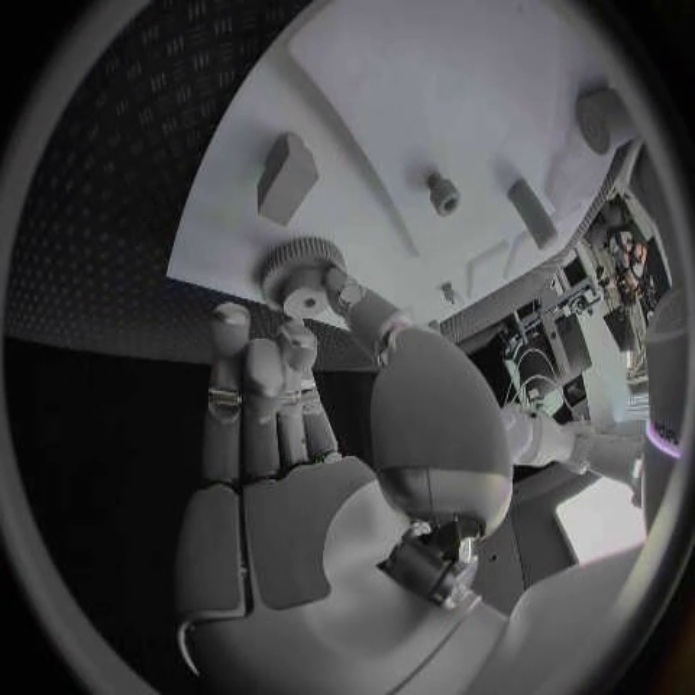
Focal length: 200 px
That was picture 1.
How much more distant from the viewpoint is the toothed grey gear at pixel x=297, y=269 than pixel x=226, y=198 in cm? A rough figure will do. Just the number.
5
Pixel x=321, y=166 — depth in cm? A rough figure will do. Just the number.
7
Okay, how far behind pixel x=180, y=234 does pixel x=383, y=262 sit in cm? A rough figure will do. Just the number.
8
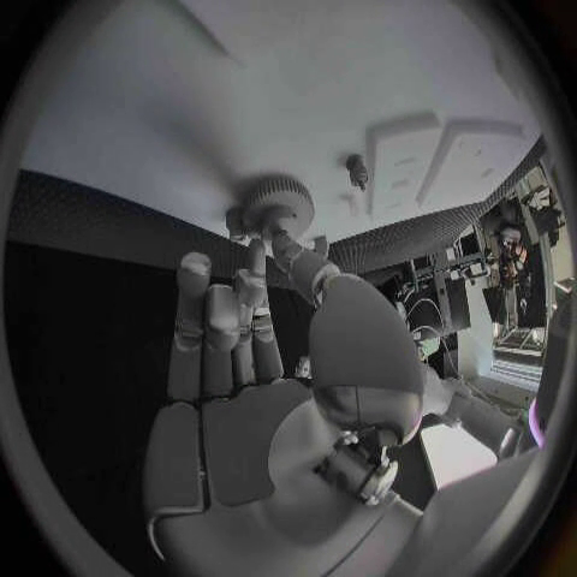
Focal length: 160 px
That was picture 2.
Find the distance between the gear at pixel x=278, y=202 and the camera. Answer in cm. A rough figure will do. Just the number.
12
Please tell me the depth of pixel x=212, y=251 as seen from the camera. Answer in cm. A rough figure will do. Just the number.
22
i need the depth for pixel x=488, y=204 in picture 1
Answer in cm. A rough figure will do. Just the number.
10
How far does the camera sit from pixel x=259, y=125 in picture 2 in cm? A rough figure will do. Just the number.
7
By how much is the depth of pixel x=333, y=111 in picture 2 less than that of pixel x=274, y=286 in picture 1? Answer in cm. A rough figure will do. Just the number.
5
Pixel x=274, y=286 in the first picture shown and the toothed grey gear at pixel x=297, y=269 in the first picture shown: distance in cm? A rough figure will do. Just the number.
2
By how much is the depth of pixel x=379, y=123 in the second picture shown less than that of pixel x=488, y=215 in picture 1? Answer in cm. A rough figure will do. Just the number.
4
